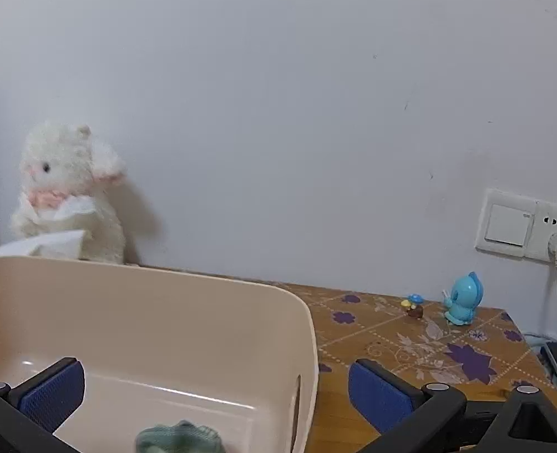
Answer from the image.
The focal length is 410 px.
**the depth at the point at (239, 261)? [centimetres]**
60.6

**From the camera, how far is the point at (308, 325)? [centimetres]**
27.2

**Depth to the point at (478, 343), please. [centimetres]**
48.5

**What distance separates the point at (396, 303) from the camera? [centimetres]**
57.5

